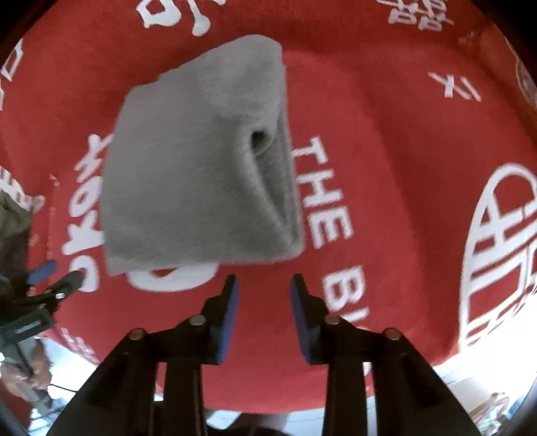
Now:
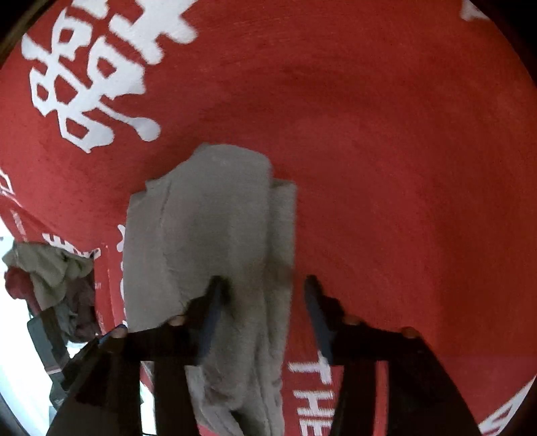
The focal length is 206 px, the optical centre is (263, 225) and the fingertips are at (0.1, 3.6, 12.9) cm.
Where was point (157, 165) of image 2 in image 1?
[183, 56]
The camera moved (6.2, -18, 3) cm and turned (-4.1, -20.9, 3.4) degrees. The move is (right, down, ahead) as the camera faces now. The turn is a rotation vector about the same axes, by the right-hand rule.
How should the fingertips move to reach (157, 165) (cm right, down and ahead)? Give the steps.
Same point in image 1: (183, 56)
Lens distortion: too large to triangulate
Estimated depth ≈ 18.1 cm
Right of the camera ≈ -10.6 cm
Down from the camera ≈ -6.0 cm
Offset = (right, down, depth) - fingertips = (-10.6, -6.0, 18.1) - (0.1, 3.6, 12.9) = (-10.7, -9.6, 5.2) cm
If I closed now, would that point be between the fingertips? no
